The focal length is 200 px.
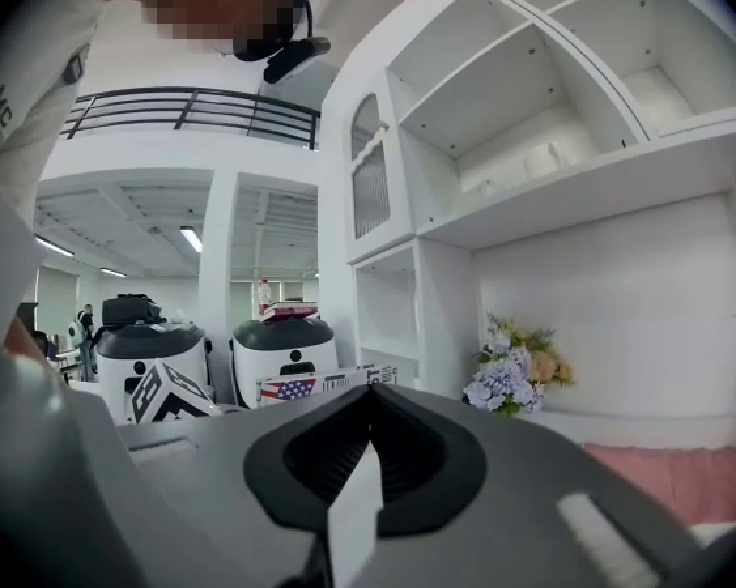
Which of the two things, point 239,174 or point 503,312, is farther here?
point 239,174

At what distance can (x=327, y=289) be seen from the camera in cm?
151.3

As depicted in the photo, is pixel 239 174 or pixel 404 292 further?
pixel 239 174

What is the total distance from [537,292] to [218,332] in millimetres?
1830

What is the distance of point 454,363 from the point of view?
42.7 cm

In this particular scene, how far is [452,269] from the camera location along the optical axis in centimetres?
46.1

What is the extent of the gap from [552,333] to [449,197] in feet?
1.436

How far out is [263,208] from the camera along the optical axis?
2268mm

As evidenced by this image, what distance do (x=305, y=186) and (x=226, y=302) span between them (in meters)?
1.300

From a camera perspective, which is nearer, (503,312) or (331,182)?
(503,312)

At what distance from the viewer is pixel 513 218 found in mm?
310

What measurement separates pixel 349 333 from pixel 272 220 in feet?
7.495

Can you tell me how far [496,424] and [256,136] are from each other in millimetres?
2751

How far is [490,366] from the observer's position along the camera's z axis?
12.81 inches

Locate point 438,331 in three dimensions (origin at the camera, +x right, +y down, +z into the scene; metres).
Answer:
(0.154, 0.082, 0.412)

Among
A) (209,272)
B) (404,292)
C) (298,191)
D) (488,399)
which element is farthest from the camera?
(298,191)

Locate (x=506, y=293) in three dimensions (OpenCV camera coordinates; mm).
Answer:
(366, -1, 455)

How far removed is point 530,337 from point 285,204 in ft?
8.870

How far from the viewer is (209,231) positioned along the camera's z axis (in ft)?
4.321

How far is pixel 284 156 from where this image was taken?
1616 millimetres

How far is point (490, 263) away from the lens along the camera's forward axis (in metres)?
0.490

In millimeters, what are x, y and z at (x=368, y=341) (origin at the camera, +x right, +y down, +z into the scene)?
(-1, 154, 623)

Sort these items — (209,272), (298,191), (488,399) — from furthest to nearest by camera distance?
(298,191)
(209,272)
(488,399)
